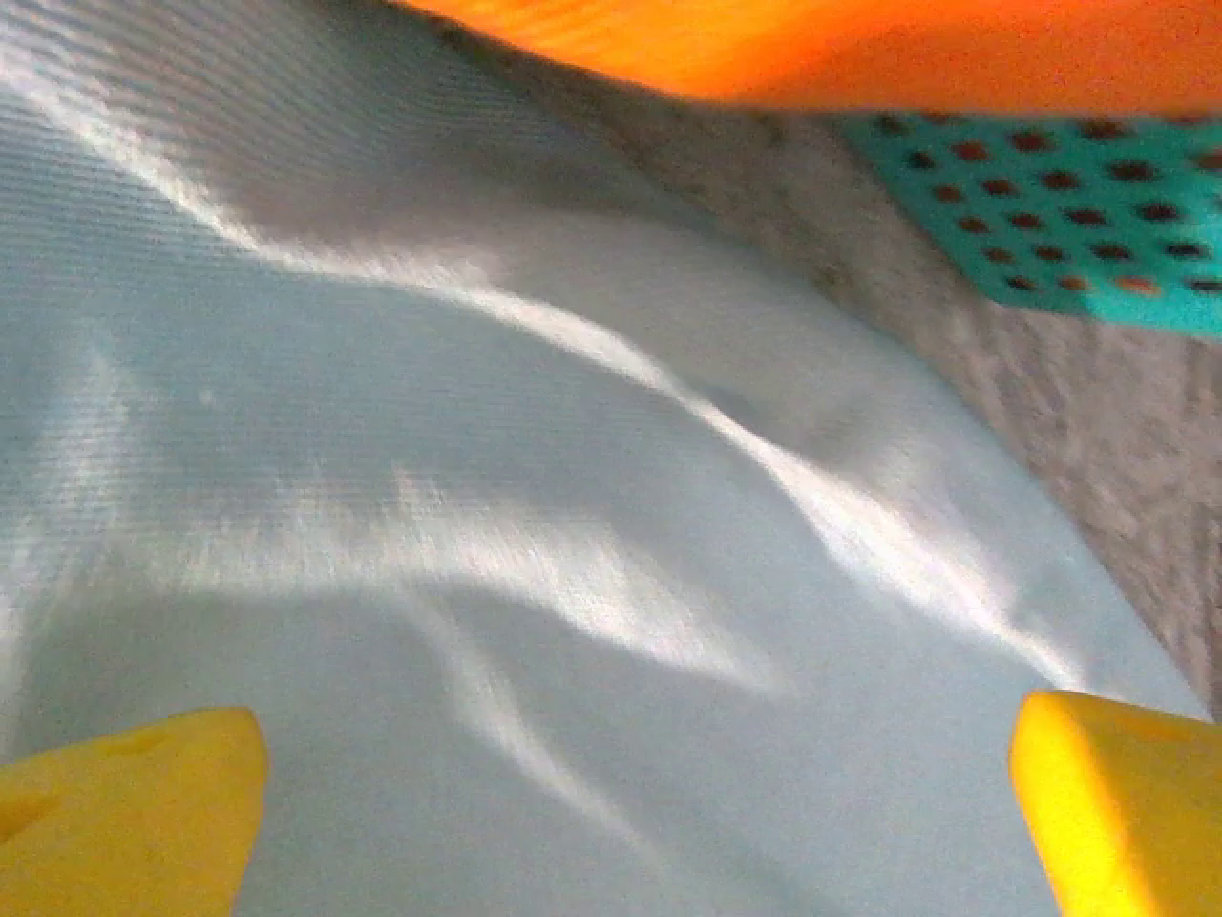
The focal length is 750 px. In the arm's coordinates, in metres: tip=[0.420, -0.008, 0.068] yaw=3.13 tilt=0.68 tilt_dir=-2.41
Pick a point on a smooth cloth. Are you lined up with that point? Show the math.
Smooth cloth: pixel (617, 587)
Spot straight below the gripper: (487, 649)
Offset right in the image ≈ 0.027 m
Offset up in the image ≈ 0.009 m
Image right, in the arm's axes = (cos(yaw), sin(yaw)) = (cos(3.13), sin(3.13)) = (-1.000, 0.012)
Image up, in the arm's axes = (-sin(yaw), cos(yaw)) = (-0.012, -1.000)
Move = offset right × image right + offset up × image up = 0.027 × (-1.000, 0.012) + 0.009 × (-0.012, -1.000) = (-0.027, -0.009) m
New position = tip + move = (0.420, -0.008) + (-0.027, -0.009) = (0.393, -0.017) m
Distance to move = √((-0.027)² + (-0.009)²) = 0.028 m
Lined up (within 0.02 m)? 0.028 ≥ 0.02, so no
